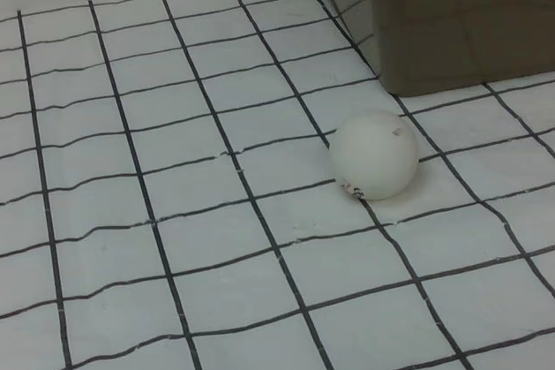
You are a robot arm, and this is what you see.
Q: need width of the marked ball at 373,154
A: 40 millimetres.
Q: how far is the box at 554,26 from the marked ball at 373,154 in real life
A: 134 millimetres.
